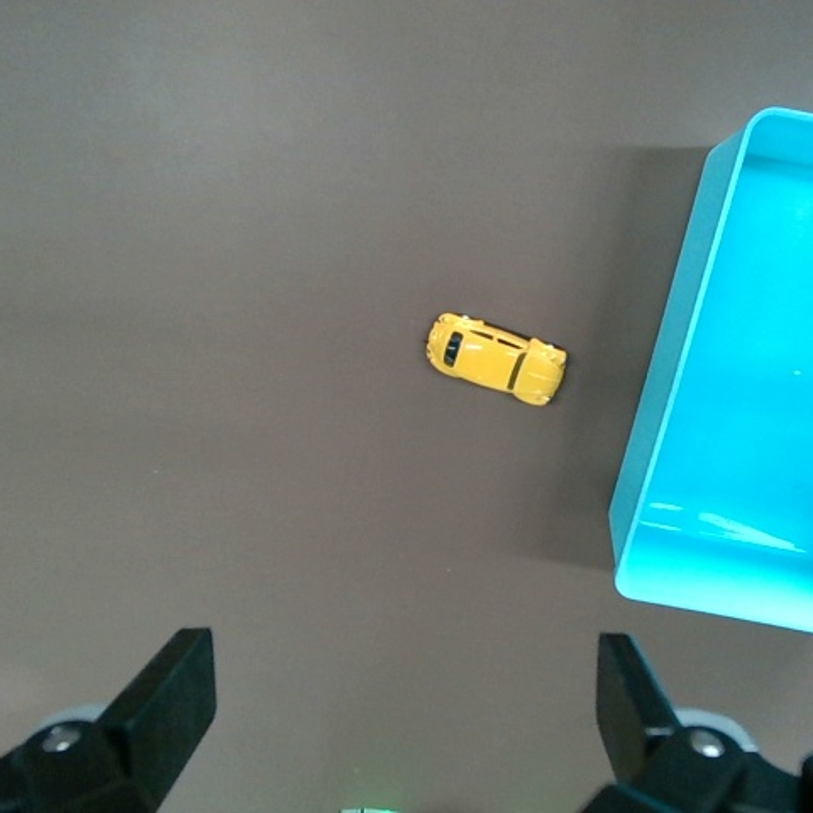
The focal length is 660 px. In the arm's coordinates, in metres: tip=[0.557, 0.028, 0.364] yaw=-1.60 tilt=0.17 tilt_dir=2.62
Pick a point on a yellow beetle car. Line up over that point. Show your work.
Yellow beetle car: pixel (475, 351)
Where the gripper would land: (470, 371)
Offset right in the picture ≈ 0.004 m
Offset up in the picture ≈ 0.015 m
Picture right, in the arm's axes = (cos(yaw), sin(yaw)) = (cos(-1.60), sin(-1.60)) = (-0.029, -1.000)
Picture up, in the arm's axes = (-sin(yaw), cos(yaw)) = (1.000, -0.029)
Move = offset right × picture right + offset up × picture up = 0.004 × (-0.029, -1.000) + 0.015 × (1.000, -0.029) = (0.015, -0.004) m
New position = tip + move = (0.557, 0.028) + (0.015, -0.004) = (0.572, 0.024) m
Distance to move = √(0.015² + (-0.004)²) = 0.016 m
Already lined up (within 0.02 m)? 0.016 < 0.02, so yes
